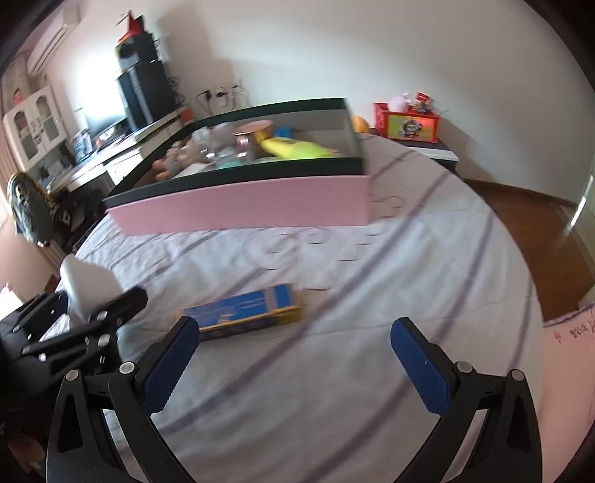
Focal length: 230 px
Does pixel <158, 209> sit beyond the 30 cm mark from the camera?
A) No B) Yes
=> A
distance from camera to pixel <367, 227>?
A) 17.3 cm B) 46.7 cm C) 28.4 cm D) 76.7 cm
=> A
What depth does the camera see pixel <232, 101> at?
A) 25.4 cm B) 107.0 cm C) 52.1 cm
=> B
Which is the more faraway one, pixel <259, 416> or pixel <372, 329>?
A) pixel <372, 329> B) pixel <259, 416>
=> A
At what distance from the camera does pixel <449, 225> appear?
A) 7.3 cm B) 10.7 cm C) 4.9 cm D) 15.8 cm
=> D
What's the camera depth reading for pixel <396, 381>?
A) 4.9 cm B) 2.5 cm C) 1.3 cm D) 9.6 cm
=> D
